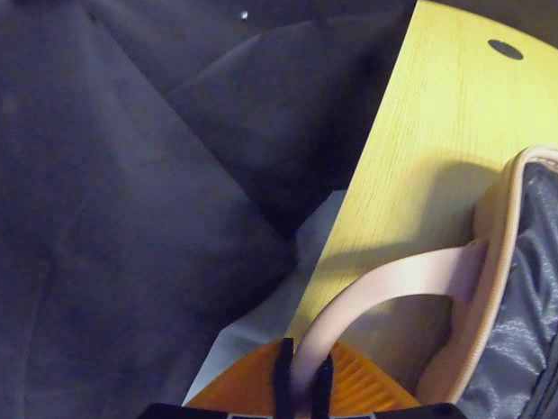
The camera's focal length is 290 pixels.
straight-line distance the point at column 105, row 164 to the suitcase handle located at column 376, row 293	295 mm
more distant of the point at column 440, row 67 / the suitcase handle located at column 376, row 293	the point at column 440, row 67
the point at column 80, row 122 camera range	232 mm
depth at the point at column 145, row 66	268 mm
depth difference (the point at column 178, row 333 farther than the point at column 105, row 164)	107 mm
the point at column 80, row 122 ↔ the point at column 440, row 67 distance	392 mm
